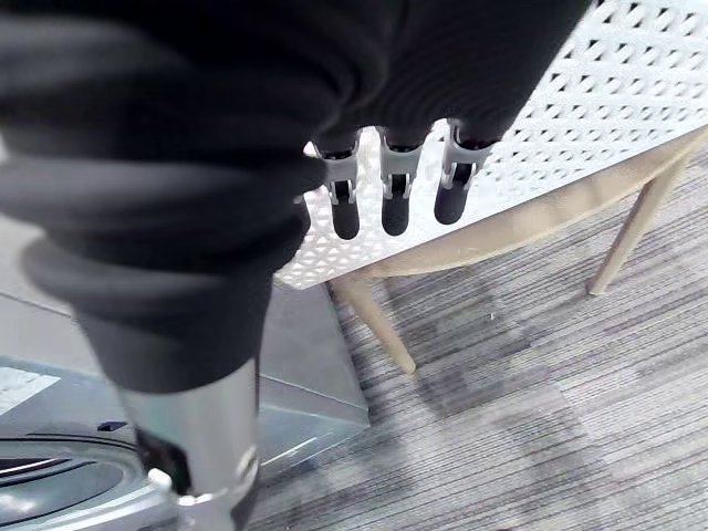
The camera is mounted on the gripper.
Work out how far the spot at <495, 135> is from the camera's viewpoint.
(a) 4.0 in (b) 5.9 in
(a) 4.0 in
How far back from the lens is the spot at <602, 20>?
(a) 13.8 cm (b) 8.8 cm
(a) 13.8 cm
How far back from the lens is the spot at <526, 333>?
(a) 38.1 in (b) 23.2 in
(b) 23.2 in
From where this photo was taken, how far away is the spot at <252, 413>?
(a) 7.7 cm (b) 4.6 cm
(a) 7.7 cm
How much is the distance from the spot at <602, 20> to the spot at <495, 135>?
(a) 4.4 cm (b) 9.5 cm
(b) 9.5 cm
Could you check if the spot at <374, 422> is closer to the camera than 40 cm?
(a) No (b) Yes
(a) No
